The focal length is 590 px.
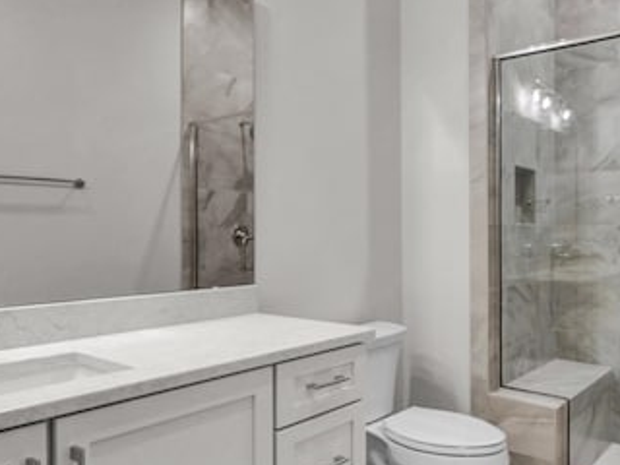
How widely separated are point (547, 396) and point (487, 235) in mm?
746

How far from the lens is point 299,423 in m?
1.44

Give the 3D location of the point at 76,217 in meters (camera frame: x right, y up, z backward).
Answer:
(-0.63, 0.04, -1.66)

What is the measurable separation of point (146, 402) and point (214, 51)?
125cm

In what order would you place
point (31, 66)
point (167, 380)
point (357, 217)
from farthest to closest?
point (357, 217), point (31, 66), point (167, 380)

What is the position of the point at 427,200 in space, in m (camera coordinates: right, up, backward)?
(0.56, 0.15, -2.73)

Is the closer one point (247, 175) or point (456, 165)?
point (247, 175)

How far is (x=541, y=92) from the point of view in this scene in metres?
2.74

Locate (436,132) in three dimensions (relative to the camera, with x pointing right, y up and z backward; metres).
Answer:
(0.60, 0.46, -2.70)

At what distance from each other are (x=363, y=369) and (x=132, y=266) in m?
0.74

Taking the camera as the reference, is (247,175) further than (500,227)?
No

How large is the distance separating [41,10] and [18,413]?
1.10 m

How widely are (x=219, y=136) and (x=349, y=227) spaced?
0.75m

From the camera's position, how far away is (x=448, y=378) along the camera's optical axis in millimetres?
2631

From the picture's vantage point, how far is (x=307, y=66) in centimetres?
234

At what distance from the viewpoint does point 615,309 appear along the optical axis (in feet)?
8.58

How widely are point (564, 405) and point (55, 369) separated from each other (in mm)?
1940

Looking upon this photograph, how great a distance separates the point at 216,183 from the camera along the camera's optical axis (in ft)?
6.47

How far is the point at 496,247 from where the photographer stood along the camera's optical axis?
256 centimetres

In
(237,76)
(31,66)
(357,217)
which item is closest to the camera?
(31,66)

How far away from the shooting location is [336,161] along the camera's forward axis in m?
2.45

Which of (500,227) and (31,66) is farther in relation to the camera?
(500,227)

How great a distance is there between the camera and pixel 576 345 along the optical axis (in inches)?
111
